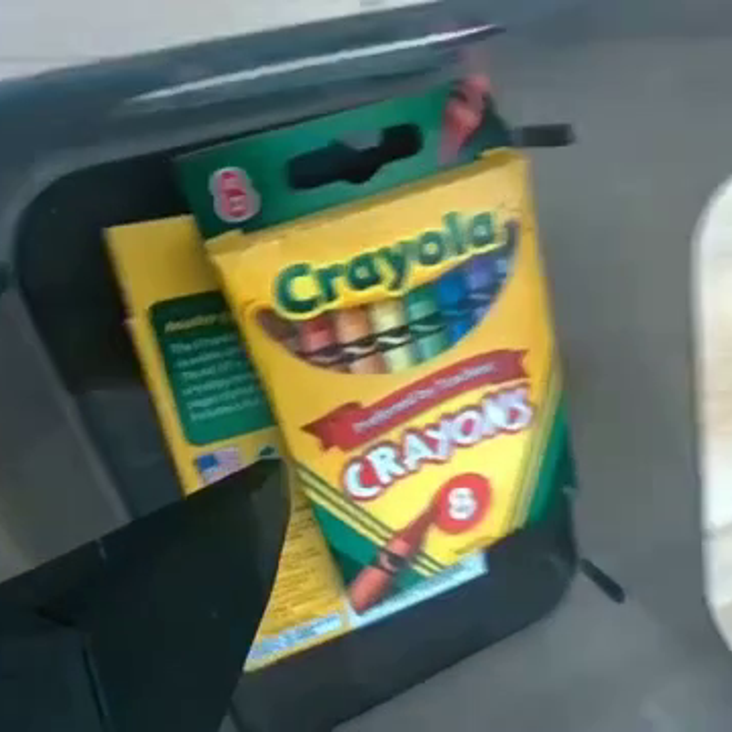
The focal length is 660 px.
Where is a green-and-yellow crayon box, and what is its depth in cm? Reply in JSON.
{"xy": [387, 291], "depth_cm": 15.1}
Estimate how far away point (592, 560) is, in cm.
23.7
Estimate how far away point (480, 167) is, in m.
0.155
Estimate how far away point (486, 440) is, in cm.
17.4
